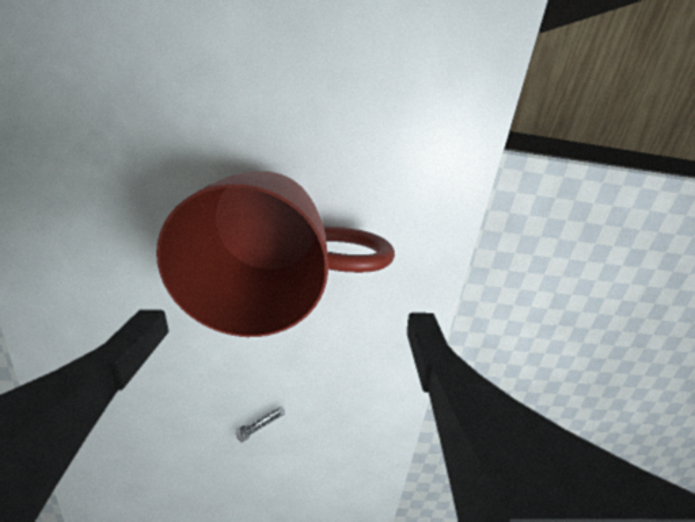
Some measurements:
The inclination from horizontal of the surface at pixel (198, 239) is 83°.
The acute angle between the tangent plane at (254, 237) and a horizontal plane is 0°.
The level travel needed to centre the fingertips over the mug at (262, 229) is 0.030 m.
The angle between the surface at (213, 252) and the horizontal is 82°.
